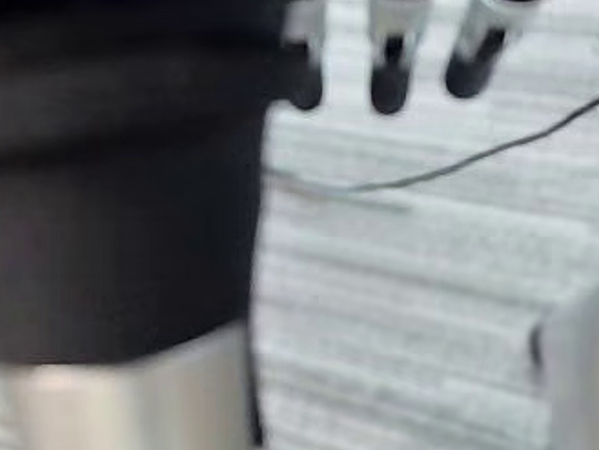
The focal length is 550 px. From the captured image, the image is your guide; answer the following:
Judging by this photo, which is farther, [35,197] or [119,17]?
[35,197]

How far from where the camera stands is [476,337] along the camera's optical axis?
54.1 cm

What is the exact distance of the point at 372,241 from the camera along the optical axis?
0.601 meters

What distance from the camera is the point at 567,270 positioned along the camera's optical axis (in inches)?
21.02

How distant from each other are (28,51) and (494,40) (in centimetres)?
14.5

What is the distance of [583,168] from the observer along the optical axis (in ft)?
1.823

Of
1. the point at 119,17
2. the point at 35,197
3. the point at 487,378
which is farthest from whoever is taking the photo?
the point at 487,378

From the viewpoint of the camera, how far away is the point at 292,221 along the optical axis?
637mm

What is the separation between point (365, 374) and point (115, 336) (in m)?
0.513

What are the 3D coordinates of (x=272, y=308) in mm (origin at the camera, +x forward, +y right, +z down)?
(614, -31, 94)

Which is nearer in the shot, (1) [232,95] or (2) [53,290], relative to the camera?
(1) [232,95]

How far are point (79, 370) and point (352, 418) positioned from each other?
51.4 cm

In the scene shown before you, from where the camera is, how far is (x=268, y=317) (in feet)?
2.008

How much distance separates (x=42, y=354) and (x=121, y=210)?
0.026 meters

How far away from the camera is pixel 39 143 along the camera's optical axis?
0.064 meters

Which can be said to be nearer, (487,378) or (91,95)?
(91,95)

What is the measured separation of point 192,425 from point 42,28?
0.193ft

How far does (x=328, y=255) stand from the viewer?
0.612 meters

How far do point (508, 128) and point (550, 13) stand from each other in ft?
0.471

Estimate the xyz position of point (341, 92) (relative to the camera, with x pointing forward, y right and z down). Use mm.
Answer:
(664, 51, -162)

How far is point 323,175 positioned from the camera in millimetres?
641

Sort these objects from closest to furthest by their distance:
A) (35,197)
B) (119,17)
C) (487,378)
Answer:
(119,17)
(35,197)
(487,378)

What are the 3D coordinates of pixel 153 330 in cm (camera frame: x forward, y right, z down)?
(7.9, -2.1, 1.5)
